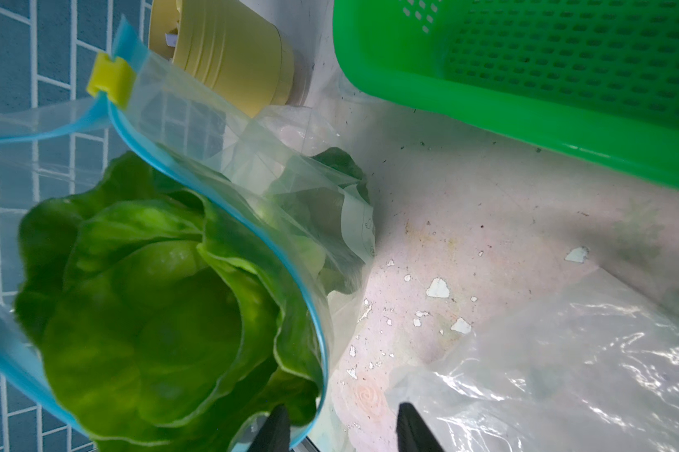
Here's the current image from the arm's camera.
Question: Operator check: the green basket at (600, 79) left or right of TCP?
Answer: It's right for the green basket at (600, 79).

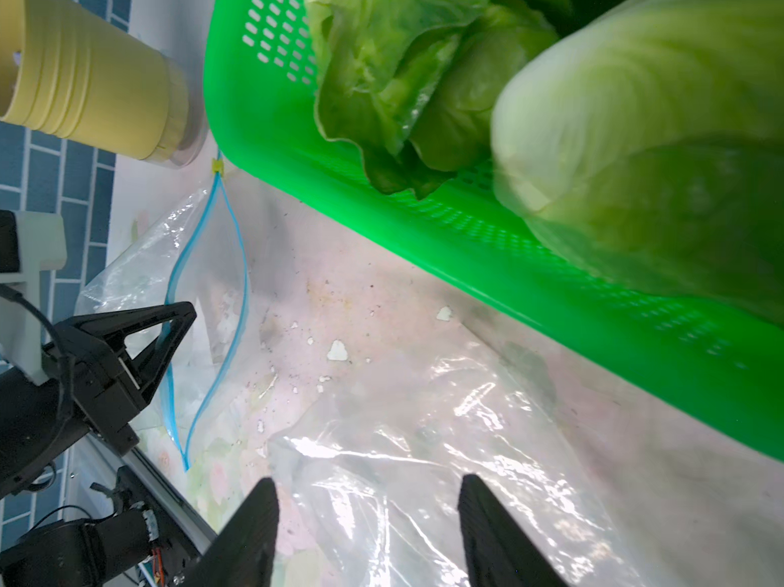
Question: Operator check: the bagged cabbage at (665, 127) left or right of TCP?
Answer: It's right for the bagged cabbage at (665, 127).

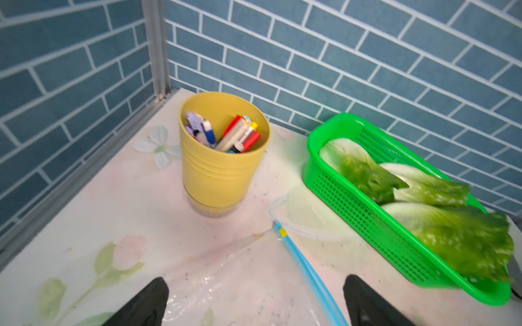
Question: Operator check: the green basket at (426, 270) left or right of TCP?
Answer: It's right for the green basket at (426, 270).

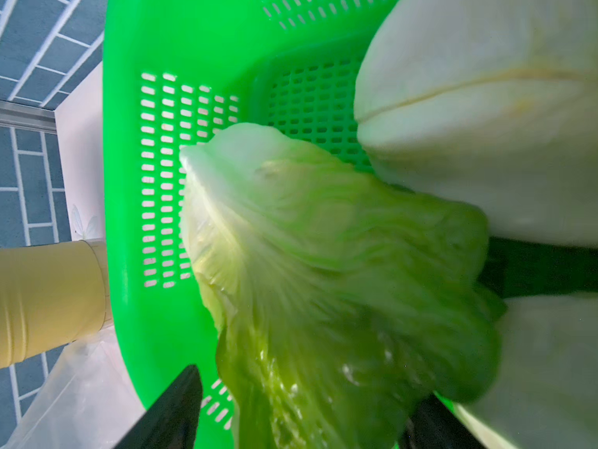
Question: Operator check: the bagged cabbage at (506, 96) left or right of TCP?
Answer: It's right for the bagged cabbage at (506, 96).

